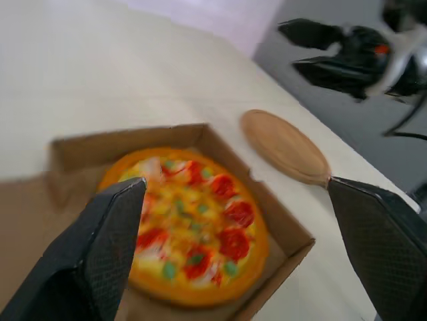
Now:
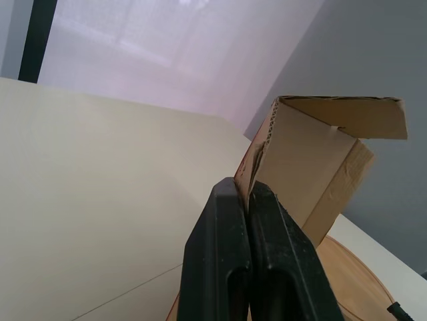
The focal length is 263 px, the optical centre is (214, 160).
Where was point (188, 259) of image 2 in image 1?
on the gripper
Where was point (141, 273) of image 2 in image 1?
[93, 90]
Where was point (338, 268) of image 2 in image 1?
[275, 137]
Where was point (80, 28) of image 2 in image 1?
out of view
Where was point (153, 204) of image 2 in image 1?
[118, 65]
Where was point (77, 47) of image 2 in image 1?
out of view
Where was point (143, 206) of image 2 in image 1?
[109, 64]
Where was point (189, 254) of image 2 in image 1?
on the gripper
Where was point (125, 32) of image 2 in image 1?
out of view
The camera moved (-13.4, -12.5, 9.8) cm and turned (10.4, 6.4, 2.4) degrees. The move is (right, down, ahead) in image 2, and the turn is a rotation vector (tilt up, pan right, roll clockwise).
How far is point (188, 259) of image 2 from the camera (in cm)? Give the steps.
Match in image 1: it moves with the camera, so can't triangulate
Depth by eye ~ 6.1 cm
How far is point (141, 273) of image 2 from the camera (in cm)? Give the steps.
Match in image 1: (93, 90)
Lens distortion: small
Corrected for the turn = (93, 90) rotated by (-10.4, -6.4, -2.4) degrees = (58, 143)
Disparity in y = 143 - 273 = -130 px
Pixels from centre = 143 - 160 = -17 px
Depth = (focal length * move down - pixels from centre * move ahead) / disparity = (263 * (-12.5) - (-17) * 9.8) / (-130) = (-3287.5 - (-166.6)) / (-130) = -3120.9 / (-130) = 24.0 cm
